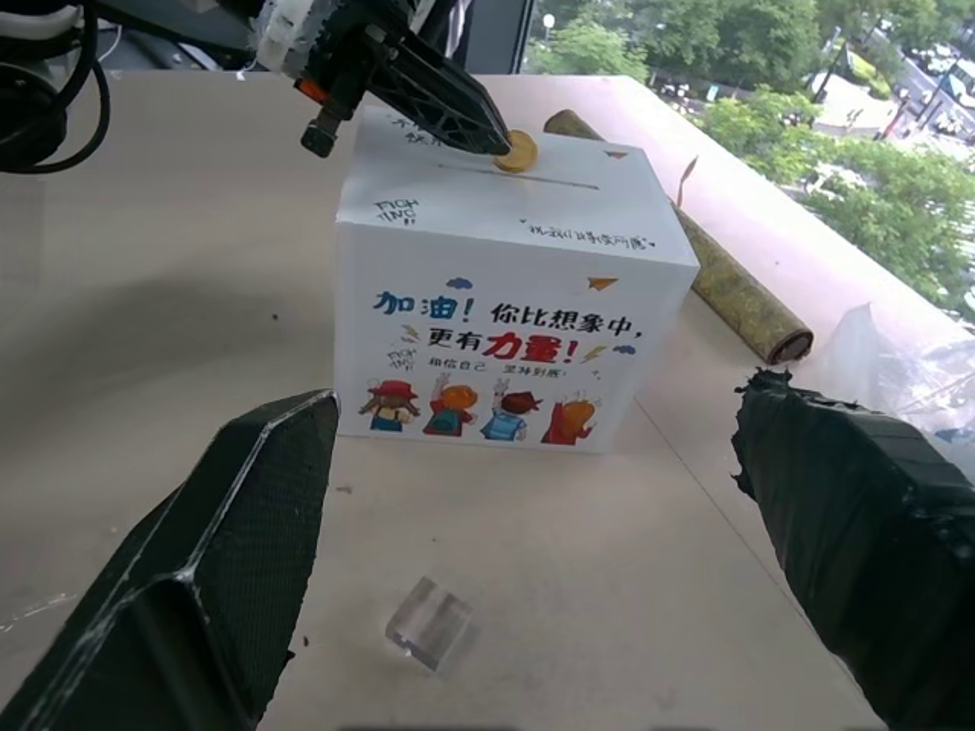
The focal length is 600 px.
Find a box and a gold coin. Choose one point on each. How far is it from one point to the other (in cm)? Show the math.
Box: pixel (506, 303), depth ≈ 30.2 cm
Gold coin: pixel (523, 156), depth ≈ 32.5 cm
Offset across the image ≈ 8.4 cm
Depth offset = 32.5 - 30.2 = 2.3 cm
Straight-line distance = sqrt(offset across the image^2 + depth offset^2) = sqrt(8.4^2 + 2.3^2) = 8.7 cm
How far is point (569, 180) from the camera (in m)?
0.322
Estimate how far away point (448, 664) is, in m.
0.275
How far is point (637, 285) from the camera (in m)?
0.296
